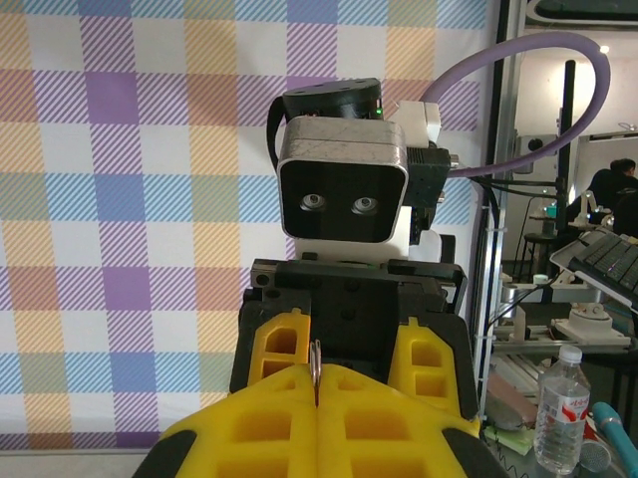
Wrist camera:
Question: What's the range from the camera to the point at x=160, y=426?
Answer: Approx. 808 millimetres.

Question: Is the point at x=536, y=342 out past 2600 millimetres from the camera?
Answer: Nope.

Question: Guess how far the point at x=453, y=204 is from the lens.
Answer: Approx. 745 millimetres.

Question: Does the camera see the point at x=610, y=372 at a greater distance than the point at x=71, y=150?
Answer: Yep.

